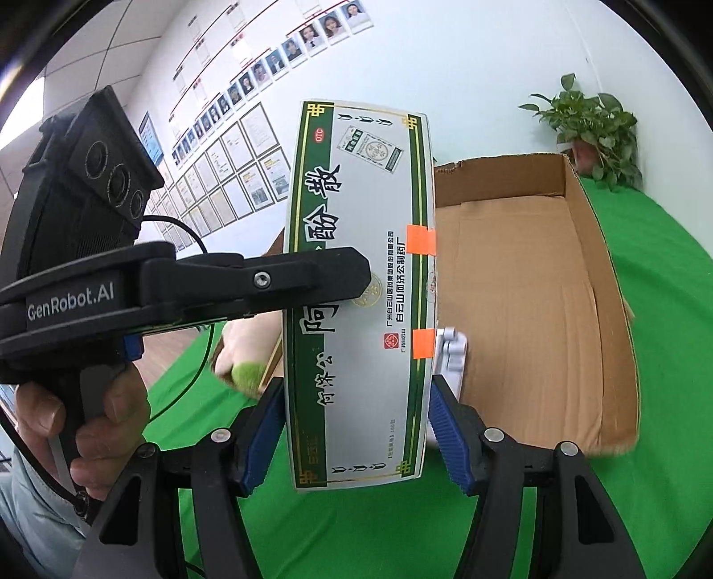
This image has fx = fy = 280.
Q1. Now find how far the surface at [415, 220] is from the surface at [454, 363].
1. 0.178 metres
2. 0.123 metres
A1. 1

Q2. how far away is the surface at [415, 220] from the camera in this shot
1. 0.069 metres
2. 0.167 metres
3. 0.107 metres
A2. 3

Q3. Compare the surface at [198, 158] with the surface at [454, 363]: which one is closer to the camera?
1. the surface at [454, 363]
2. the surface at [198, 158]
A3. 1

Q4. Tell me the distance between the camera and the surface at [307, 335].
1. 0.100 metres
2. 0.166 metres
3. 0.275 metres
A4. 1

